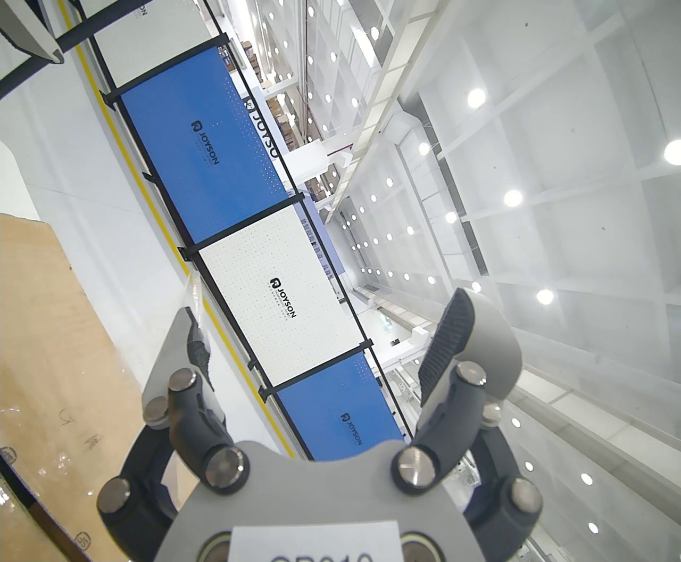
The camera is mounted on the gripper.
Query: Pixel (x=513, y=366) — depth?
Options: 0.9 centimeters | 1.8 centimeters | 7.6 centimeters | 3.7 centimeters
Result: 7.6 centimeters
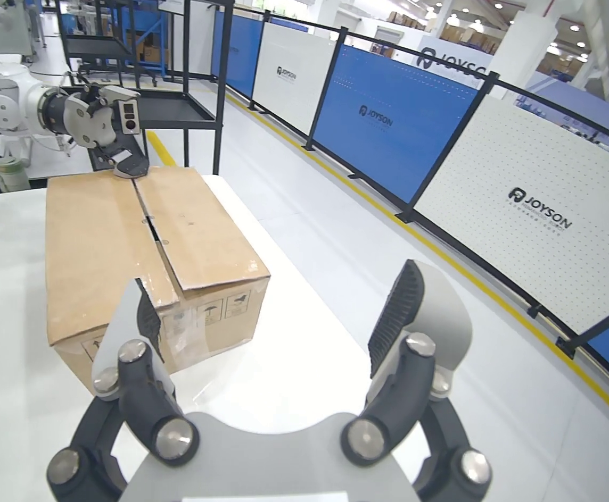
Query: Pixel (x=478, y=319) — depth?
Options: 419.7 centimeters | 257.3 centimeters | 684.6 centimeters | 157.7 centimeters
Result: 157.7 centimeters
